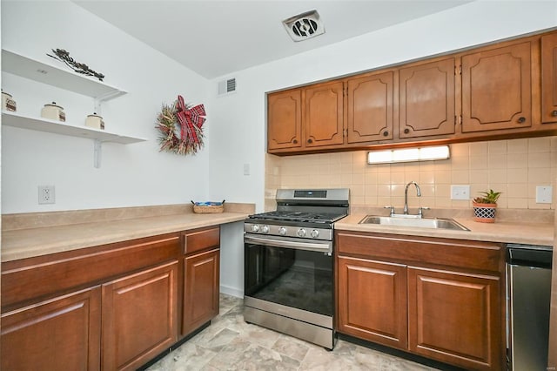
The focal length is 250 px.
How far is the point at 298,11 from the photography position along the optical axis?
73.4 inches

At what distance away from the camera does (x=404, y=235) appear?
5.41ft

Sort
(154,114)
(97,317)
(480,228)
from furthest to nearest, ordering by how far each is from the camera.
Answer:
(154,114) → (480,228) → (97,317)

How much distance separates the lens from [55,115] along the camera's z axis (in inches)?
58.4

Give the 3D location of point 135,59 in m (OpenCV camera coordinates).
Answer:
(-1.24, -1.09, 2.16)

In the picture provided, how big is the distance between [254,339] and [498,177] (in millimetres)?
2272

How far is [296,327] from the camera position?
194cm

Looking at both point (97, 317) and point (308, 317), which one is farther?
point (308, 317)

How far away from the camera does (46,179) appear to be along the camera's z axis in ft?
5.26

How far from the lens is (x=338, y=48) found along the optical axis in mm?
2232

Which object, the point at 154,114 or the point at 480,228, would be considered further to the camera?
the point at 154,114

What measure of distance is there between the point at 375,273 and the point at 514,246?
0.77 meters

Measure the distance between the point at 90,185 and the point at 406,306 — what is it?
7.72 ft

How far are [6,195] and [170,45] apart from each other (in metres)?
1.68

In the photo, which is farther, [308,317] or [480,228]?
[308,317]

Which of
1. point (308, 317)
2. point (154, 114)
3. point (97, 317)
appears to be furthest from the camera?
point (154, 114)

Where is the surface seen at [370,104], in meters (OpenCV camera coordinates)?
(0.77, -0.68, 2.11)

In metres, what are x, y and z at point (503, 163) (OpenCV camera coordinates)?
(1.74, -0.17, 1.94)

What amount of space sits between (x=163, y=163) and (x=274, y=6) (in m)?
1.64

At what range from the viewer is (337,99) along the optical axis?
2248 millimetres

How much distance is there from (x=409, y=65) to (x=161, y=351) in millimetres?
2727

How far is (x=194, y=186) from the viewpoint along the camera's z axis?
2.75m

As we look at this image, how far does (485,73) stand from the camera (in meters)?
1.74
